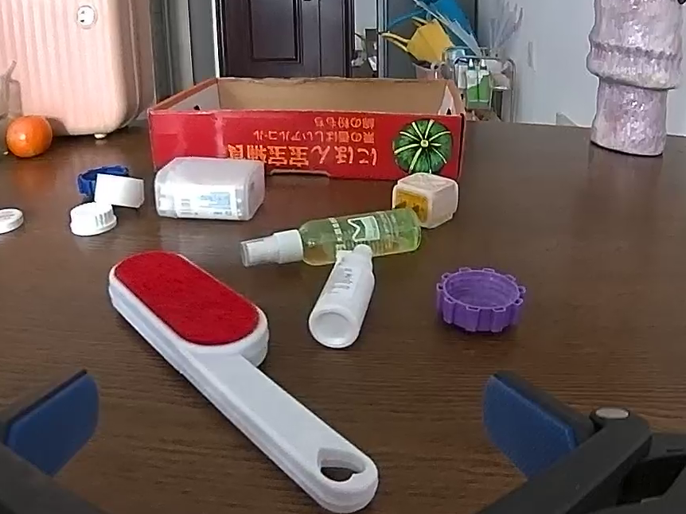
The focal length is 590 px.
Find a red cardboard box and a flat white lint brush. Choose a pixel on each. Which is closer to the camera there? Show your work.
Red cardboard box: at (308, 131), depth ≈ 57.1 cm
Flat white lint brush: at (228, 354), depth ≈ 28.6 cm
Depths: 28.6 < 57.1
Answer: flat white lint brush
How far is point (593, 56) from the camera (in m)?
0.673
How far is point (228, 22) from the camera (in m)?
4.795
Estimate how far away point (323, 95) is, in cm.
77.2
